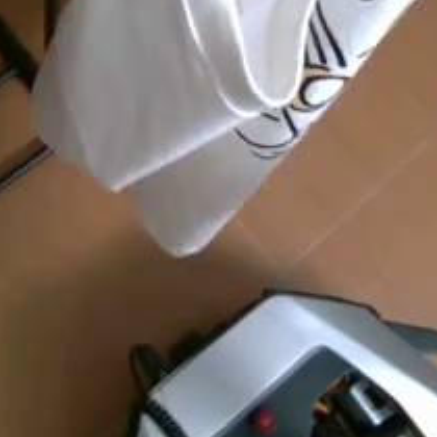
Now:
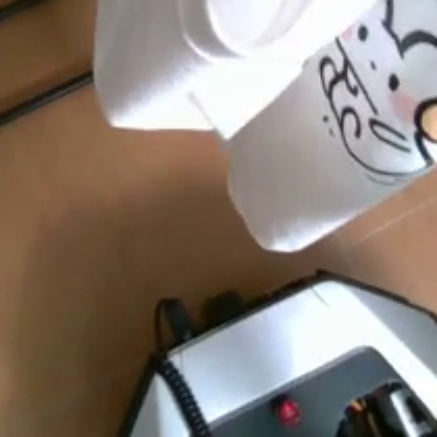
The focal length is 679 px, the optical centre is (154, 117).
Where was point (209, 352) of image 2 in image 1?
[185, 383]
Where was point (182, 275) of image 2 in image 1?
[144, 330]
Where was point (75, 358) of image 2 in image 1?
[61, 431]
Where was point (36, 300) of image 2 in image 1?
[13, 384]
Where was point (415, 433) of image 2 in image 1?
[379, 419]
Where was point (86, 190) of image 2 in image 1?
[41, 270]
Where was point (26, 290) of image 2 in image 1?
[1, 377]
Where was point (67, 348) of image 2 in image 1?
[51, 423]
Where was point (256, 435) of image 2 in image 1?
out of view
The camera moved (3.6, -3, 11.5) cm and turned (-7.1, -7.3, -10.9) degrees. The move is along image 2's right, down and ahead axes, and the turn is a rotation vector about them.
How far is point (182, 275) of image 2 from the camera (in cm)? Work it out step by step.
In image 1: (144, 330)
Lens distortion: small
Corrected for the turn = (144, 330) rotated by (7.1, 7.3, 10.9) degrees = (198, 244)
Shift in y = 244 - 275 = -31 px
Pixels from centre = 244 - 117 = 127 px
Depth = (focal length · move down - pixels from centre · move ahead) / shift = (679 · (-3) - 127 · 11.5) / (-31) = (-2037 - 1460.5) / (-31) = -3497.5 / (-31) = 112.8 cm
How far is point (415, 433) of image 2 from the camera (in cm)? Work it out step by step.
In image 1: (379, 419)
Lens distortion: too large to triangulate
Depth by eye ≈ 89.2 cm
